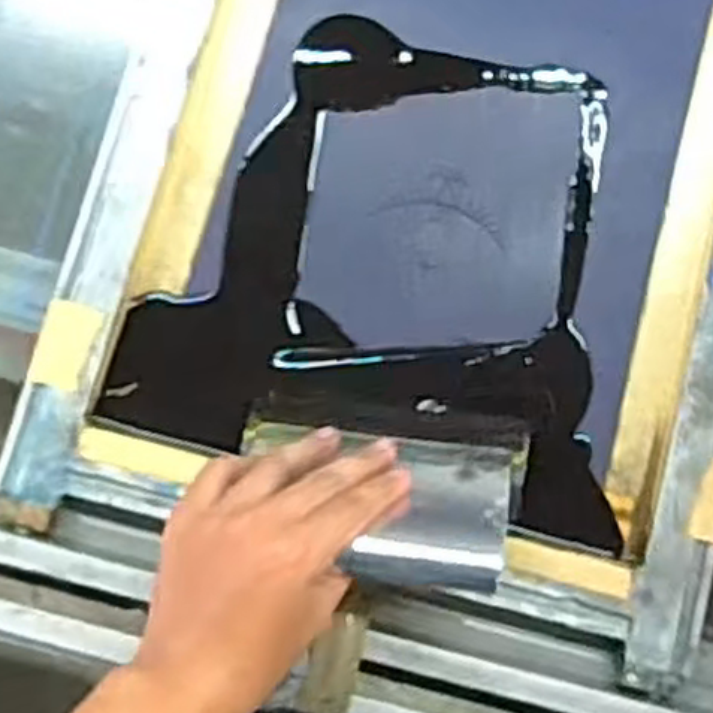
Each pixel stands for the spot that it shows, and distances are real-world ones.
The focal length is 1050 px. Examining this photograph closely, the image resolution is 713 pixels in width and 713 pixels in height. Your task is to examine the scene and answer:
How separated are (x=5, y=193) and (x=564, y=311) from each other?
0.349 meters

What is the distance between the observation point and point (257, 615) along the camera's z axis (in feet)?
1.589

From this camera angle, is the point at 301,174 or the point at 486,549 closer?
the point at 486,549

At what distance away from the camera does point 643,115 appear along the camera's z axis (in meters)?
0.613

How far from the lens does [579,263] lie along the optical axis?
622 mm

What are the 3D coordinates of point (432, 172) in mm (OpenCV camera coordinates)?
(47, -113, 627)

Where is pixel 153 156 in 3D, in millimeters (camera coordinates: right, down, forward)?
(-119, -119, 620)

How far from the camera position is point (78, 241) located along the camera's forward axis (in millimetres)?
623

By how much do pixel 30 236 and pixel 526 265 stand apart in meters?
0.303

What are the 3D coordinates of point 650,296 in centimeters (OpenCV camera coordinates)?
(17.6, -3.6, 61.3)

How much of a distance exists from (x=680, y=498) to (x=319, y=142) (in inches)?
11.69

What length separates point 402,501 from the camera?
54.0 cm

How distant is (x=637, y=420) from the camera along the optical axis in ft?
2.019

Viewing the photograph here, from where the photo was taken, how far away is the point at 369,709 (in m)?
0.597

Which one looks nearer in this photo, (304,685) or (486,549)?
(486,549)

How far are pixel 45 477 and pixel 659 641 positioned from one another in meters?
0.353

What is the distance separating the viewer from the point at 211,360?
63.6 centimetres

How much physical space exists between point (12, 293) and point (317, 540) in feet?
0.890

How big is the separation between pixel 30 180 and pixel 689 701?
0.496 metres

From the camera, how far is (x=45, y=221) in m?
0.658
